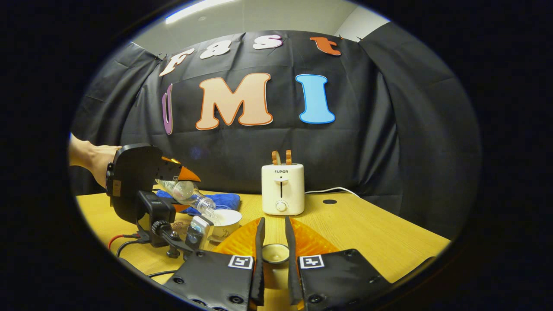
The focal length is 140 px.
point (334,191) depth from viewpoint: 0.64 m
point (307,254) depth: 0.07 m
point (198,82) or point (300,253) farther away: point (198,82)
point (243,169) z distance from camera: 0.66 m
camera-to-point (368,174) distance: 0.57 m
